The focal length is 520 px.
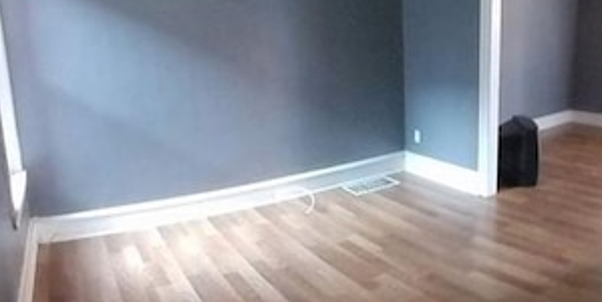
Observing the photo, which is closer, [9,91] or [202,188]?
[9,91]

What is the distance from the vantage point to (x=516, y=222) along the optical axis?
3.78 m

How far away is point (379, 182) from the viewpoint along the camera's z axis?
15.5 feet

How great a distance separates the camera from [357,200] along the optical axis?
438 centimetres

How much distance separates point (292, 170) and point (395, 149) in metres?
1.08

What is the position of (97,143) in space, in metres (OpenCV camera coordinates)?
(-1.46, -0.06, 3.92)

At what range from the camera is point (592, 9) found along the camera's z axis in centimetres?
598

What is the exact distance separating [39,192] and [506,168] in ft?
12.1

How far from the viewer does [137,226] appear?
13.5 ft

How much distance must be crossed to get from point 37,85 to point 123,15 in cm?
75

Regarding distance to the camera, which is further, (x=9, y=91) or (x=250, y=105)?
(x=250, y=105)

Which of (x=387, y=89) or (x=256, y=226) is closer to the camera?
(x=256, y=226)

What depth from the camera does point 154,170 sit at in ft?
13.4

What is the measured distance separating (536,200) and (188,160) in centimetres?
280

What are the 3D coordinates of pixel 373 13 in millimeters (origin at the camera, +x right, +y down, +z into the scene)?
(660, -1237, 4549)

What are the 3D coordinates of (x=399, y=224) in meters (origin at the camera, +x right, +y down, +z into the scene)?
(0.74, 0.53, 3.86)

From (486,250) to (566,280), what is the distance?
540 millimetres

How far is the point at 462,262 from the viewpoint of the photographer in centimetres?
326

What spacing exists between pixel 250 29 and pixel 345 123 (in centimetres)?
120

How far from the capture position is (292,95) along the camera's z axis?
439 centimetres

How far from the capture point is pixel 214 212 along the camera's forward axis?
431cm
